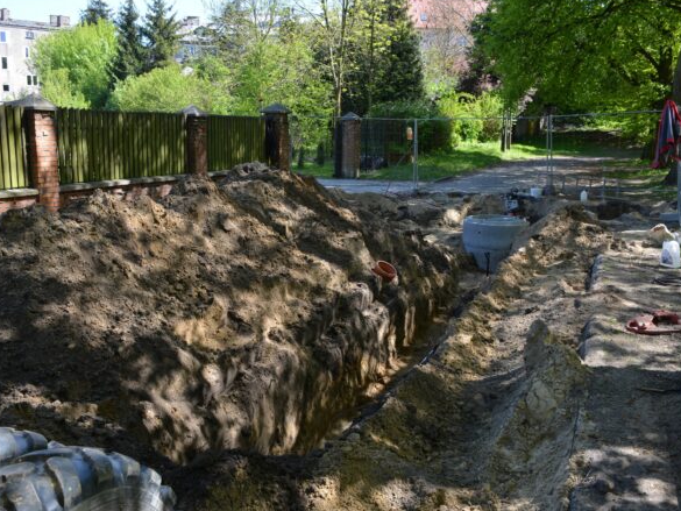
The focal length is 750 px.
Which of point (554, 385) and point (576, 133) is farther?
point (576, 133)

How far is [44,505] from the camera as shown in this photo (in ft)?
8.97

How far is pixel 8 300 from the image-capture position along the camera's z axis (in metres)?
6.00

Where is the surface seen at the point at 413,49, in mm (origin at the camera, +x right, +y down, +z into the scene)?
(3945, -11088, 40608)

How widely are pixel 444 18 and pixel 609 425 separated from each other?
59.3 m

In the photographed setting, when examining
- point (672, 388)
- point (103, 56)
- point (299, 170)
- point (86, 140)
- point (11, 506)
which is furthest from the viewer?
point (103, 56)

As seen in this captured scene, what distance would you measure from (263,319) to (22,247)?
2.39 m

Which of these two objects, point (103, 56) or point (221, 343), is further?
point (103, 56)

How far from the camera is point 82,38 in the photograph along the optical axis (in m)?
67.7

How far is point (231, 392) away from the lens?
616cm

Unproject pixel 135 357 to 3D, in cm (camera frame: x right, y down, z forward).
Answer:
(-159, 80, 584)

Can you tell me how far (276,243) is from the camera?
9.44 meters

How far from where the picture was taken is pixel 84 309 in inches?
246

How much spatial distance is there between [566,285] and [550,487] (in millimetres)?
6560

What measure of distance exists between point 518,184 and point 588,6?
6161 mm

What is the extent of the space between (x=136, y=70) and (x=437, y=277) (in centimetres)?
4808

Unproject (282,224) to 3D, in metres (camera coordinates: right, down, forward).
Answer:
(-0.79, -0.43, 10.20)

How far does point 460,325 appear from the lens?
9447 millimetres

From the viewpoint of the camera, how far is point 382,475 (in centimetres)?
529

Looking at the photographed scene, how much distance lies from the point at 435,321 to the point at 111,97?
51.0m

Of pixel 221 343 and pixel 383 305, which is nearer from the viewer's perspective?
pixel 221 343

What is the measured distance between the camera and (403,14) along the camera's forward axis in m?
41.4

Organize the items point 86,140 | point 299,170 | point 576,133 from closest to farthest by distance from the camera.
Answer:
1. point 86,140
2. point 299,170
3. point 576,133
